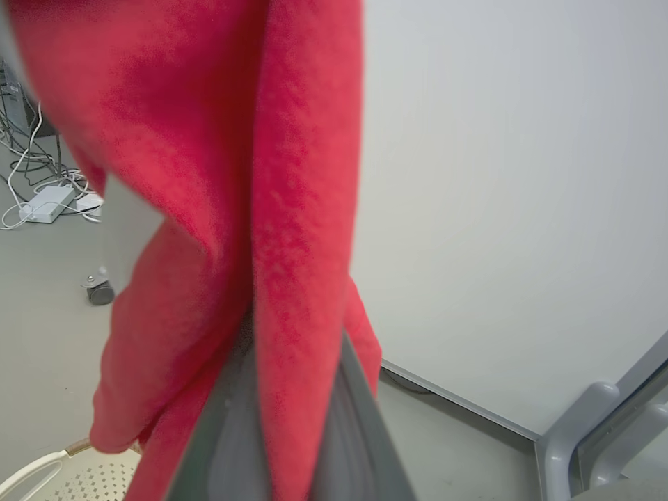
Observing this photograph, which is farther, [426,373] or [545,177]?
[426,373]

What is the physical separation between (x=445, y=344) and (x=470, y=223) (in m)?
0.24

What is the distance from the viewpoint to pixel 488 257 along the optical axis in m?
0.56

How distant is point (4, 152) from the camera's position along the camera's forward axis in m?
1.21

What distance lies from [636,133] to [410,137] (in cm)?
26.9

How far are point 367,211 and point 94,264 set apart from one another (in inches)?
29.29

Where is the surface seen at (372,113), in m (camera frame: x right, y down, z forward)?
(0.058, -0.212, 0.532)

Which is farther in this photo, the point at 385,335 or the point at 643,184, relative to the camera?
the point at 385,335

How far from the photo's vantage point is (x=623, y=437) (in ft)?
1.93

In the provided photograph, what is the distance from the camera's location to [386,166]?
1.827ft

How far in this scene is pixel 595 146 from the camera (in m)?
0.45

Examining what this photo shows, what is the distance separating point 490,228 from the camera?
538 mm

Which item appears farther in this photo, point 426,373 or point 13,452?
point 426,373

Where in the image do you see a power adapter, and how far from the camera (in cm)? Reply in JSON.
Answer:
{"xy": [43, 207], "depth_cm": 95.4}

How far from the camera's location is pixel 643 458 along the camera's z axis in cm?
60.0

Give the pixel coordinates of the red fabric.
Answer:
(270,209)

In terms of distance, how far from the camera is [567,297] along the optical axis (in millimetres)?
539

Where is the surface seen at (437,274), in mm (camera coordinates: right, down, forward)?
(172, 41, 599)

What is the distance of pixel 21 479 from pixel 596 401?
796mm
